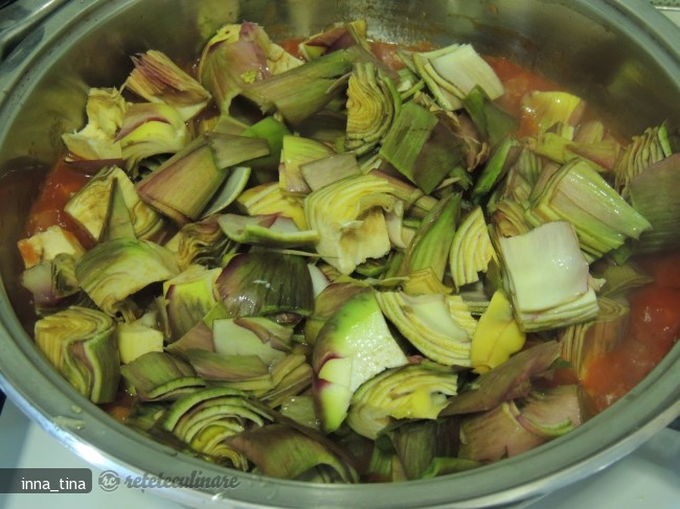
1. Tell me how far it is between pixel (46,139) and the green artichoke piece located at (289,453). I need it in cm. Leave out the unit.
19.8
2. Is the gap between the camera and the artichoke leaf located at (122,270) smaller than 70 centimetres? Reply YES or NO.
YES.
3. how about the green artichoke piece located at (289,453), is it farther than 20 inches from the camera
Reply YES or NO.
NO.
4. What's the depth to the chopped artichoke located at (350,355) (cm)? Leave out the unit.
38.4
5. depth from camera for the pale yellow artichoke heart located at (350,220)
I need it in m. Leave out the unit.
0.424
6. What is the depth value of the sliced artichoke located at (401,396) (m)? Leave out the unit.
0.380
